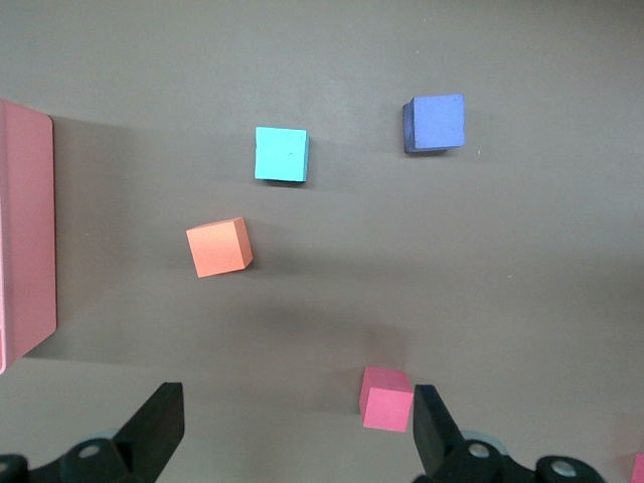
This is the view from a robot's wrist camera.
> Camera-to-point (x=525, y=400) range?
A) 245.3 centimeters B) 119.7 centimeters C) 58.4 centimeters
C
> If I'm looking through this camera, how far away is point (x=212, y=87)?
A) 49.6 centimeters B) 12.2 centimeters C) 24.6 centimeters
A
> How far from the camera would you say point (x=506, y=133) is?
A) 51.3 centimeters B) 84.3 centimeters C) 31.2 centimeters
A
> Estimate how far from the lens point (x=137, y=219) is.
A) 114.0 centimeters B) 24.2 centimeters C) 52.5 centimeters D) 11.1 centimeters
C
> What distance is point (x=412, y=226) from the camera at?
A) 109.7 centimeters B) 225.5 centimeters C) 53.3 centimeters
C
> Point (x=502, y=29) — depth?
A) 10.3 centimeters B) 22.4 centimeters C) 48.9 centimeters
C
